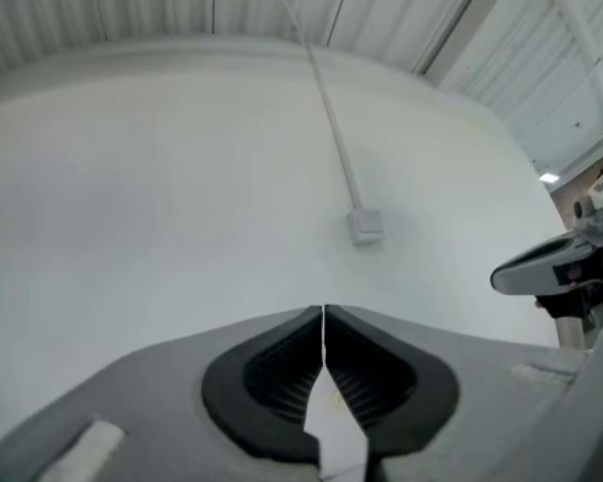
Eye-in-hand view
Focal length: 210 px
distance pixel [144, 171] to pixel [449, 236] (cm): 97.7
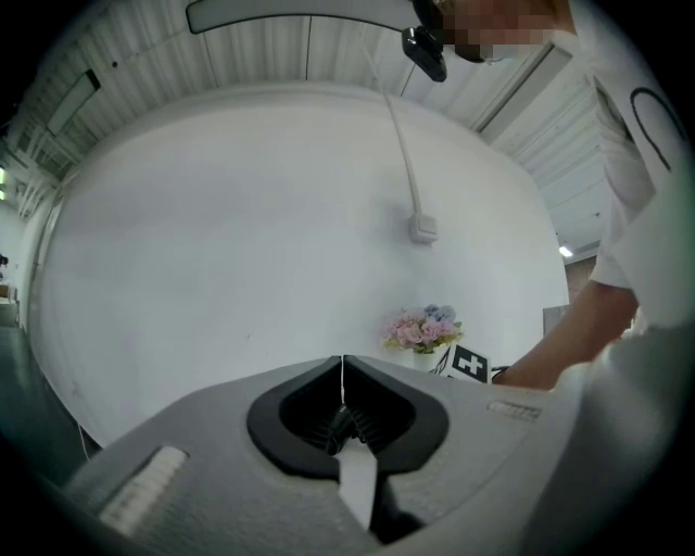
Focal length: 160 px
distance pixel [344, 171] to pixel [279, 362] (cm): 66.5
